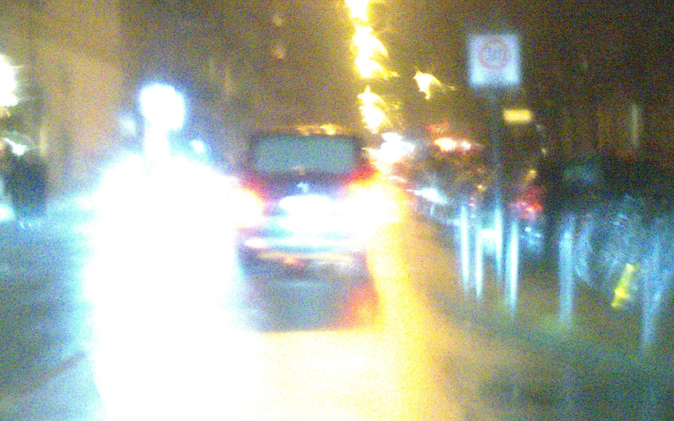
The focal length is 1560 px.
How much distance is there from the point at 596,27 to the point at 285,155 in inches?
171

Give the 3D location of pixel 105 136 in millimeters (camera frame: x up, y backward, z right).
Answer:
(2512, -53303, -7903)

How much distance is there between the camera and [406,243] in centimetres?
1986

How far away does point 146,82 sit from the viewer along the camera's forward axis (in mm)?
53553

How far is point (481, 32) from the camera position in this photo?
18.5 metres

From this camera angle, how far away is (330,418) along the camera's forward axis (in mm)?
9401

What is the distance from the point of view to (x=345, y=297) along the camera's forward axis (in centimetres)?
1992

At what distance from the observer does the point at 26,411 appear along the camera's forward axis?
30.9ft

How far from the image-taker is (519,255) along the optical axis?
1849 centimetres

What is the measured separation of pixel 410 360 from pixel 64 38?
33984 millimetres

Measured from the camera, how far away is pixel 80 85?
4683cm

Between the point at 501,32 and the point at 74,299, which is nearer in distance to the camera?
the point at 74,299

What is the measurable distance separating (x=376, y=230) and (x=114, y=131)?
34332mm

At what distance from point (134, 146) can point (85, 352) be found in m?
41.8

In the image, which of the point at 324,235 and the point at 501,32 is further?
the point at 324,235

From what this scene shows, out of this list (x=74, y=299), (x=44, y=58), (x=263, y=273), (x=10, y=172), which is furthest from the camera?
(x=44, y=58)

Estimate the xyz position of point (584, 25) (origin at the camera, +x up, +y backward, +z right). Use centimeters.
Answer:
(215, -1825, 290)

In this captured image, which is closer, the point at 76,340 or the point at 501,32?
the point at 76,340

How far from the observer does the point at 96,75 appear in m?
48.8

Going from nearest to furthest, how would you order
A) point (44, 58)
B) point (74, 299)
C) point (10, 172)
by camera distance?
point (74, 299) → point (10, 172) → point (44, 58)

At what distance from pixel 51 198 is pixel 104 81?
17.0 m

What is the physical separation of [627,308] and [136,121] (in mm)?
40133

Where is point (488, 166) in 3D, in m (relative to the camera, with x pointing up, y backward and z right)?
(0.52, -18.55, 1.80)
